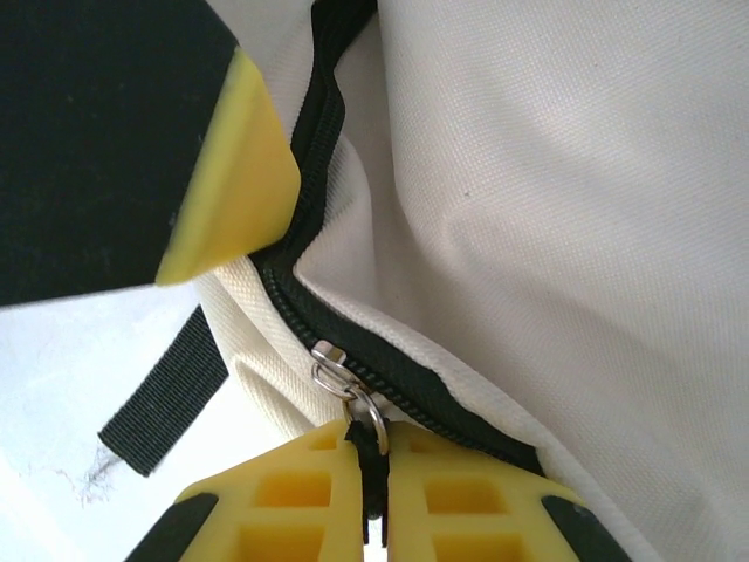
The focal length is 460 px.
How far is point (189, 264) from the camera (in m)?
0.069
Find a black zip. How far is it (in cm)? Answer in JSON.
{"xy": [380, 365], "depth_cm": 8.1}
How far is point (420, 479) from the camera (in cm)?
6.8
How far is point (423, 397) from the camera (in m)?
0.079
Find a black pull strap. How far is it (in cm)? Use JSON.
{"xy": [191, 371], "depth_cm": 16.9}
